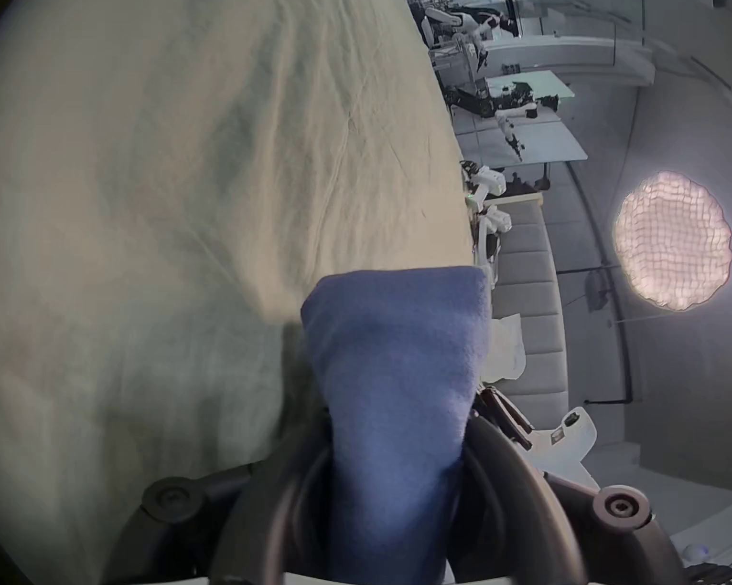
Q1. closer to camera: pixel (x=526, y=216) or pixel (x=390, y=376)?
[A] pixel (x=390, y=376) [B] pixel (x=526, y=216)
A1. [A] pixel (x=390, y=376)

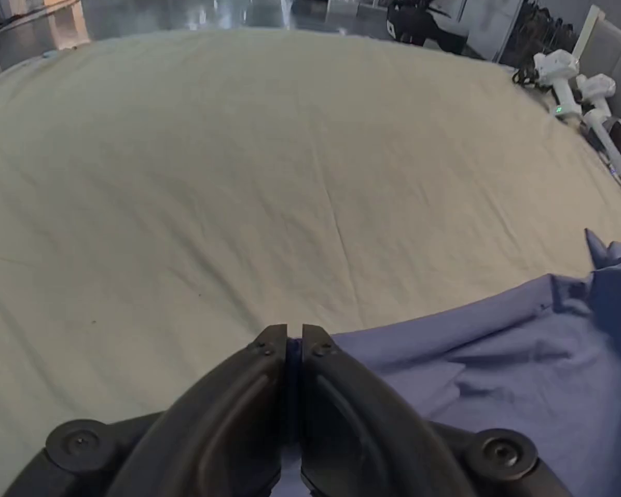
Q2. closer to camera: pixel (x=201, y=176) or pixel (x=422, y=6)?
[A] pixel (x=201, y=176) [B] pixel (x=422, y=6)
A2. [A] pixel (x=201, y=176)

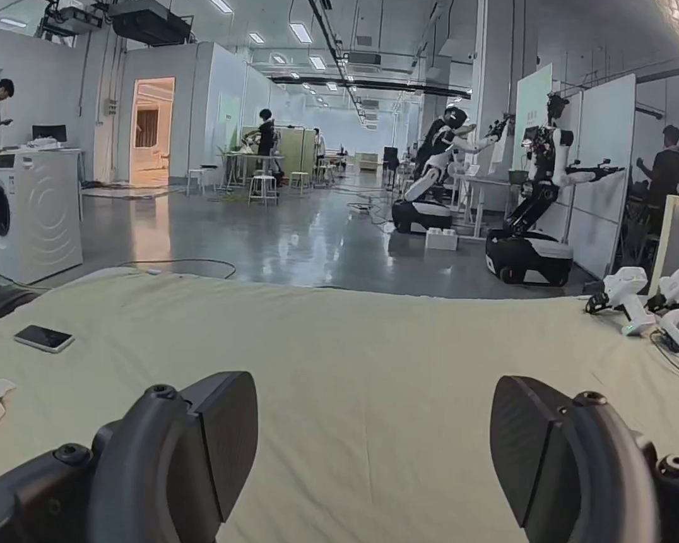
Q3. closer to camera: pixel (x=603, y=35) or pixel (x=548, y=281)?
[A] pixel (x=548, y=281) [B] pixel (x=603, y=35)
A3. [A] pixel (x=548, y=281)

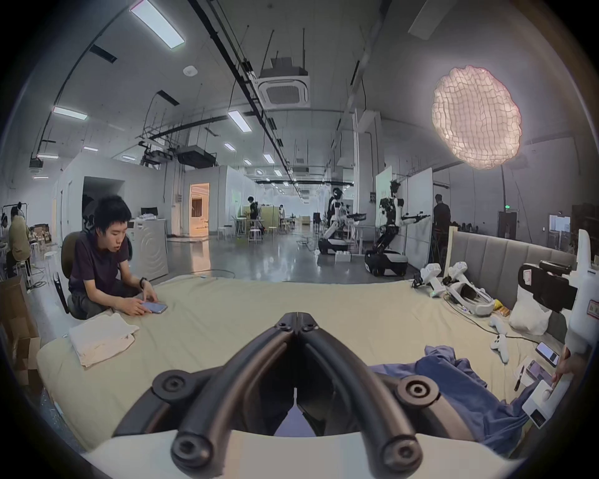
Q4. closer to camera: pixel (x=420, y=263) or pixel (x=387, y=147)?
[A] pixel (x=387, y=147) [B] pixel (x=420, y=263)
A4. [B] pixel (x=420, y=263)

